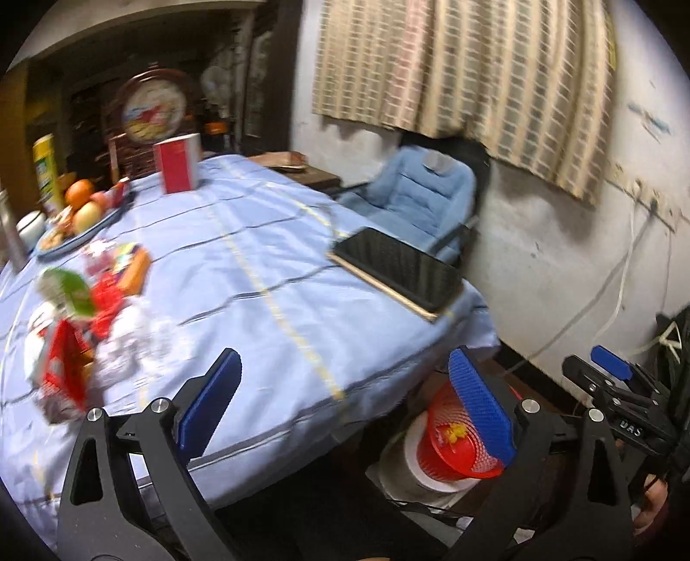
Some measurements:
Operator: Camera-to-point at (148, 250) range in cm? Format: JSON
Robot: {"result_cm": 34.9}
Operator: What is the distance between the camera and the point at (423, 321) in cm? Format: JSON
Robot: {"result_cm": 26.5}
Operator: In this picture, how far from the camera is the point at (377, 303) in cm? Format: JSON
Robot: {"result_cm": 28.5}
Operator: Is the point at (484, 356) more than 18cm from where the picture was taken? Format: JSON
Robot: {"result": true}
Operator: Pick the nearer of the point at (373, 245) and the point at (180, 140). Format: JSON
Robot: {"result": "point at (373, 245)"}
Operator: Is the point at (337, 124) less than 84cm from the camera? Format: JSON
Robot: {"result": false}
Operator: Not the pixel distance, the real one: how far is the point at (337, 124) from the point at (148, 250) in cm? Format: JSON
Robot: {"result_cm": 137.5}
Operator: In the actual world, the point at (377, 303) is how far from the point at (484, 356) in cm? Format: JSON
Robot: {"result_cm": 24.1}
